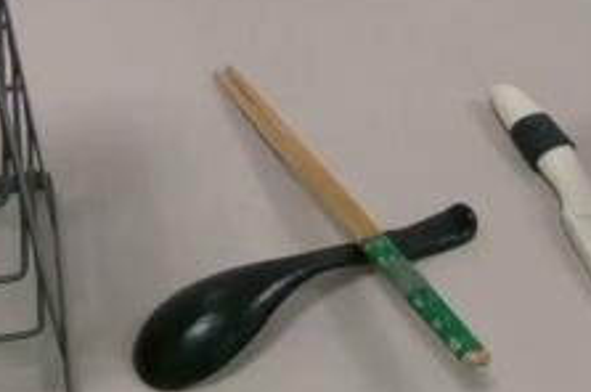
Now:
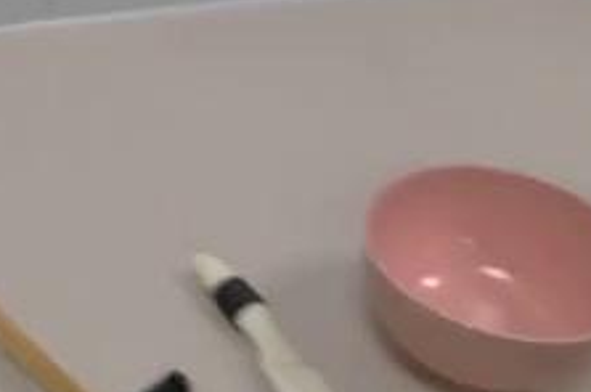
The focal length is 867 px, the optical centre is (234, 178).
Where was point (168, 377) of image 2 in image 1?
[453, 208]
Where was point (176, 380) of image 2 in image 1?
[462, 212]
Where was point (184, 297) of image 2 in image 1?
[478, 128]
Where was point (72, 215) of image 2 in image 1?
[358, 28]
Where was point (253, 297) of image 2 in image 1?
[561, 139]
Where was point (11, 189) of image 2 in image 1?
out of view
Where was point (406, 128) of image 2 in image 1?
out of view
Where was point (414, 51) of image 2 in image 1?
out of view
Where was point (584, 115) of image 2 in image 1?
out of view
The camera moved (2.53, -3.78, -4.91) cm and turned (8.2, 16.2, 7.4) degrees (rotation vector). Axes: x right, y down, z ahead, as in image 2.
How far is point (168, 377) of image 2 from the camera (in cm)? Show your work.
In image 1: (453, 208)
Lens distortion: small
Without the rotation = (453, 208) rotated by (-8.2, -16.2, -7.4) degrees = (215, 319)
Shift in y = 319 - 377 = -58 px
Pixels from centre = 319 - 178 = 141 px
Depth = (focal length * move down - pixels from centre * move ahead) / shift = (867 * (-3.78) - 141 * (-4.91)) / (-58) = (-3277.26 - (-692.31)) / (-58) = -2584.95 / (-58) = 44.6 cm
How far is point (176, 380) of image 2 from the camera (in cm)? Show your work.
In image 1: (462, 212)
Lens distortion: small
Without the rotation = (462, 212) rotated by (-8.2, -16.2, -7.4) degrees = (224, 321)
Shift in y = 321 - 380 = -59 px
Pixels from centre = 321 - 178 = 143 px
Depth = (focal length * move down - pixels from centre * move ahead) / shift = (867 * (-3.78) - 143 * (-4.91)) / (-59) = (-3277.26 - (-702.13)) / (-59) = -2575.13 / (-59) = 43.6 cm
